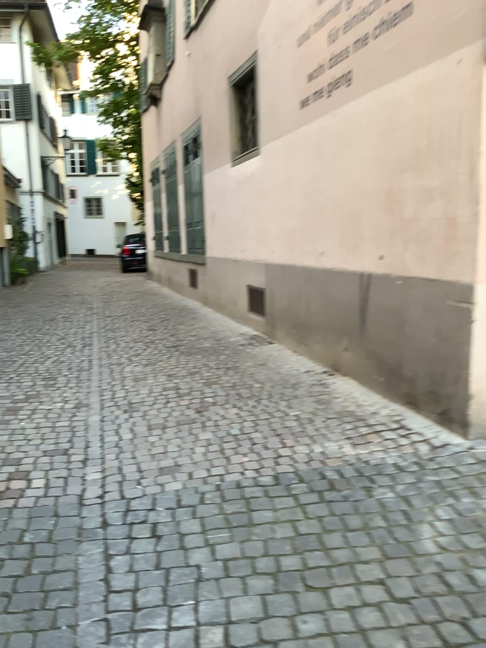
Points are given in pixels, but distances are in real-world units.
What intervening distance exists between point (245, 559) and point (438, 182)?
2.40 m

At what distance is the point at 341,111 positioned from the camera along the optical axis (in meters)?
4.27

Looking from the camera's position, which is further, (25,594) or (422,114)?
(422,114)

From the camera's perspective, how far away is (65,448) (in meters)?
3.24

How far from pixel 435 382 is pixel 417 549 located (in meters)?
1.44

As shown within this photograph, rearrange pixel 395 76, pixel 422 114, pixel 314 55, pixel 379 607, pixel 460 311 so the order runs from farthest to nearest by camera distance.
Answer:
pixel 314 55
pixel 395 76
pixel 422 114
pixel 460 311
pixel 379 607

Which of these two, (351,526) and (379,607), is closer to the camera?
(379,607)

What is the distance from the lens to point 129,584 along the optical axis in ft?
6.54

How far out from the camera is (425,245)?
3.39m

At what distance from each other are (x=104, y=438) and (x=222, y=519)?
4.20ft

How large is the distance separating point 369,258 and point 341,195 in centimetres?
65

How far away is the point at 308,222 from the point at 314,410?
6.30 feet

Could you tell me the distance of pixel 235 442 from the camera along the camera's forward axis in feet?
10.7

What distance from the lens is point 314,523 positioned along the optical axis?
7.68ft

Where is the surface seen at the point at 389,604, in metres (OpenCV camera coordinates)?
(0.50, 0.98, 1.82)

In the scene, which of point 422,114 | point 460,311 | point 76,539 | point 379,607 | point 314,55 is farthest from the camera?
point 314,55

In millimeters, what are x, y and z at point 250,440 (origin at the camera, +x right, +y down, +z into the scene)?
(53, 760, 3305)

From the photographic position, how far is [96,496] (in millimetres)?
2664

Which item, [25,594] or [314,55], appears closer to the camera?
[25,594]

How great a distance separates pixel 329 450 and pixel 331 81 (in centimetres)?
302

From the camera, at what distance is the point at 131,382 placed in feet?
15.1

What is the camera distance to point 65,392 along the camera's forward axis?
14.2 feet

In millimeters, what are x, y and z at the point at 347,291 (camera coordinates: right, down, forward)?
(860, -212, 4410)
